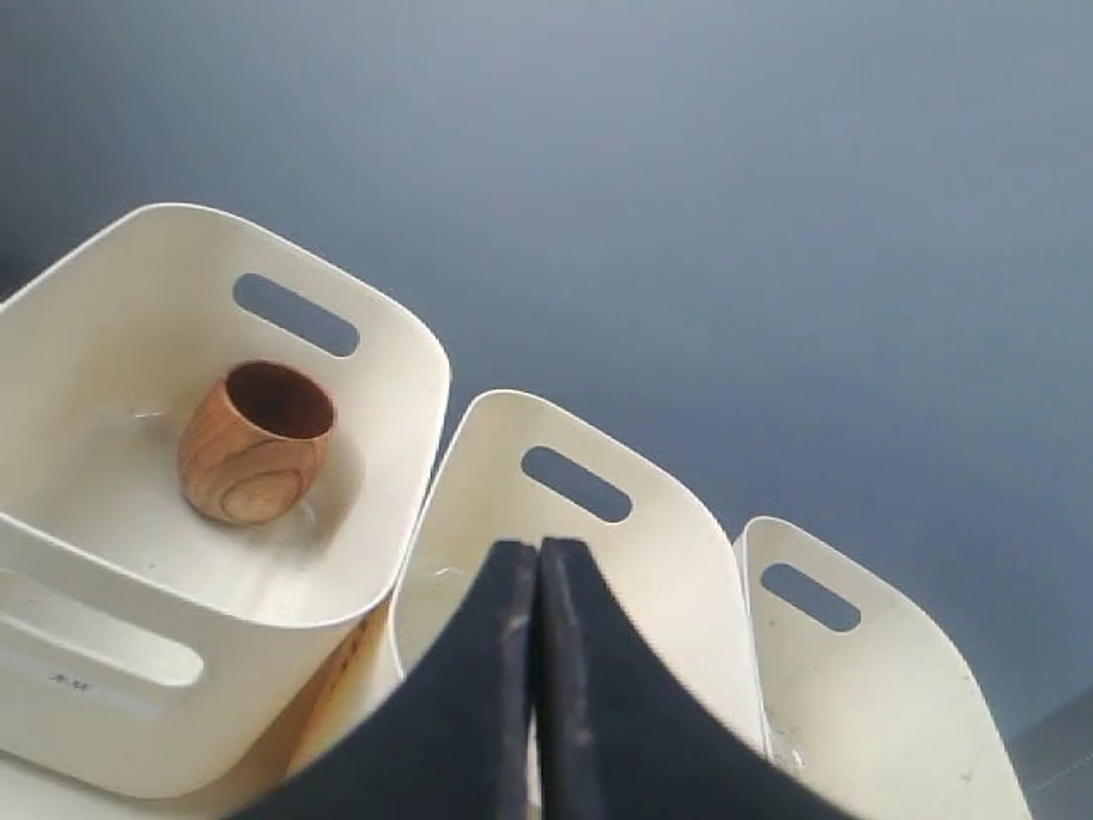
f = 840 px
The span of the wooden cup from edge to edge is 0.07 metres.
